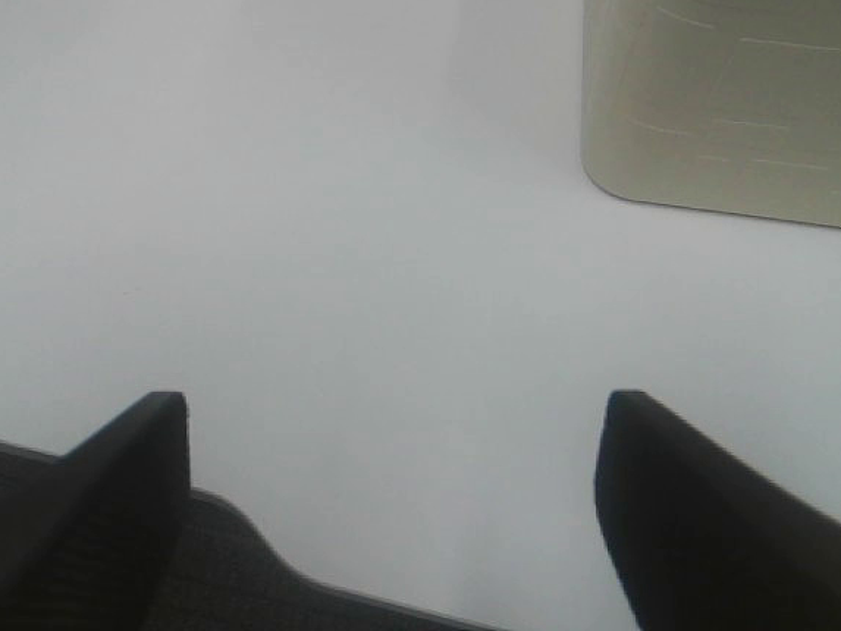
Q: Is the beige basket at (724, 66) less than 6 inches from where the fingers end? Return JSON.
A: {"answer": false}
